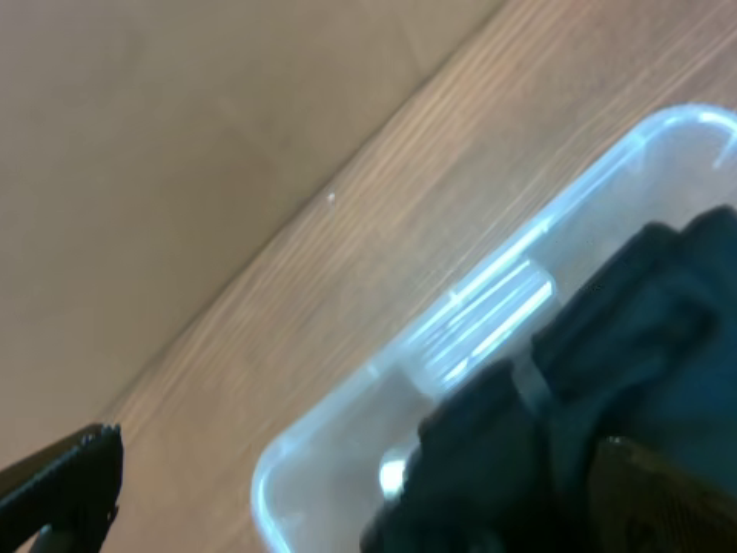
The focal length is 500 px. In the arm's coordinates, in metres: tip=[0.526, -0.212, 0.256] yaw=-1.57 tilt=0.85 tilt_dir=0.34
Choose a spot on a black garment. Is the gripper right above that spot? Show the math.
Black garment: pixel (691, 354)
Spot straight below the gripper: (472, 453)
Gap right in the image: about 0.092 m
Gap up in the image: about 0.039 m
Image right, in the arm's axes = (cos(yaw), sin(yaw)) = (cos(-1.57), sin(-1.57)) = (0.001, -1.000)
Image up, in the arm's axes = (-sin(yaw), cos(yaw)) = (1.000, 0.001)
Move = gap right * image right + gap up * image up = 0.092 * (0.001, -1.000) + 0.039 * (1.000, 0.001) = (0.039, -0.092) m
New position = tip + move = (0.526, -0.212) + (0.039, -0.092) = (0.565, -0.304) m
Distance to move = sqrt(0.039^2 + (-0.092)^2) = 0.100 m
Lined up (within 0.02 m)? 0.100 >= 0.02, so no
